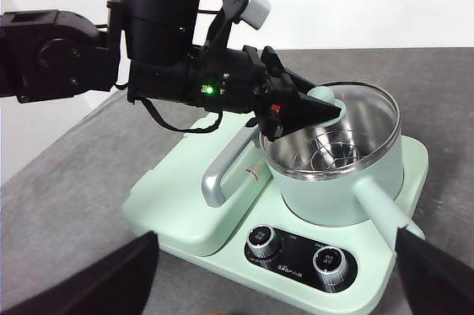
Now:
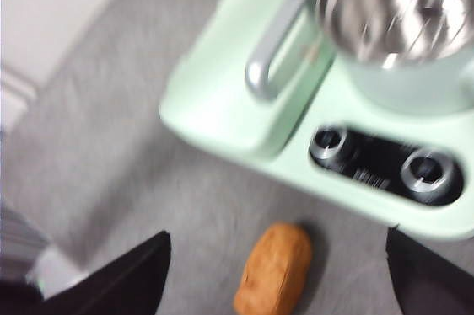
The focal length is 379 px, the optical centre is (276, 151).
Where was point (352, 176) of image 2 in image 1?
[275, 269]
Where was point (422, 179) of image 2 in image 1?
[325, 271]
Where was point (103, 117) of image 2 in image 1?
[58, 218]
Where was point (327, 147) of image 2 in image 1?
[258, 245]
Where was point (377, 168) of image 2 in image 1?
[294, 264]
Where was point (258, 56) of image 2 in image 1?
[214, 169]
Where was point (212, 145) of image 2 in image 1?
[163, 240]
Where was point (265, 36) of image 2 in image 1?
[219, 157]
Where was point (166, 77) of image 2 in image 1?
[127, 188]
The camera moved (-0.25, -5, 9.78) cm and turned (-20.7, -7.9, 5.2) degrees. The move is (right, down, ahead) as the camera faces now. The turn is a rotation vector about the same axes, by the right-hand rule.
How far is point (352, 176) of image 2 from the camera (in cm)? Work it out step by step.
Match in image 1: (275, 269)
Lens distortion: small
With the camera's turn undone = (275, 269) rotated by (20.7, 7.9, -5.2) degrees = (331, 126)
Disparity in y = 126 - 176 = -50 px
Pixels from centre = 126 - 151 = -25 px
Depth = (focal length * move down - pixels from centre * move ahead) / disparity = (379 * (-5) - (-25) * 9.78) / (-50) = (-1895 - (-244.5)) / (-50) = -1650.5 / (-50) = 33.0 cm
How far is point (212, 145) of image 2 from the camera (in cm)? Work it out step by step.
Match in image 1: (163, 240)
Lens distortion: small
With the camera's turn undone = (163, 240) rotated by (20.7, 7.9, -5.2) degrees = (222, 108)
Disparity in y = 108 - 145 = -37 px
Pixels from centre = 108 - 151 = -43 px
Depth = (focal length * move down - pixels from centre * move ahead) / disparity = (379 * (-5) - (-43) * 9.78) / (-37) = (-1895 - (-420.54)) / (-37) = -1474.46 / (-37) = 39.9 cm
